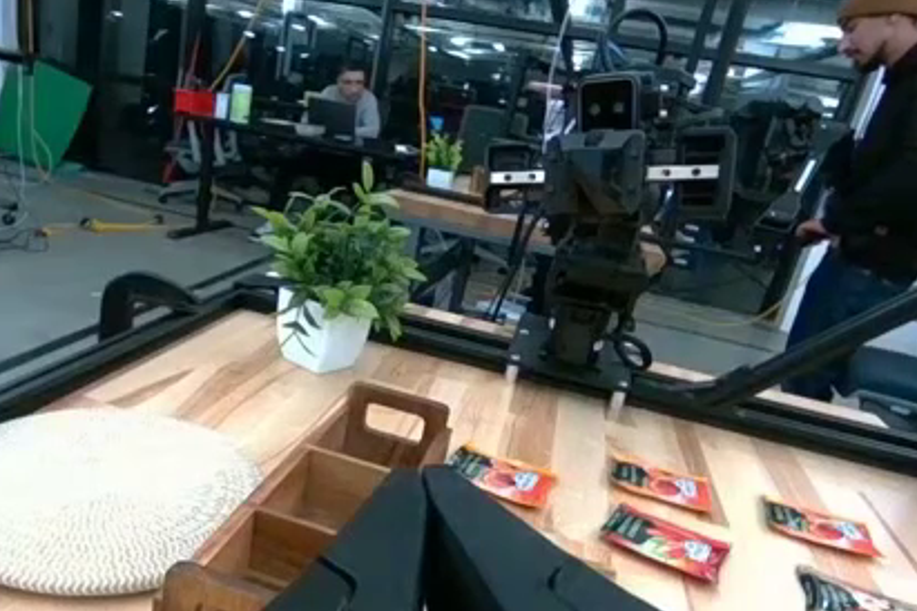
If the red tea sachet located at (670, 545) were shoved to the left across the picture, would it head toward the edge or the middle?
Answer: The middle
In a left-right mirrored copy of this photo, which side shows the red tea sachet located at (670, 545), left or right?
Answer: Left
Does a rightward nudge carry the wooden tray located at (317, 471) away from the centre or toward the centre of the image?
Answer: Toward the centre
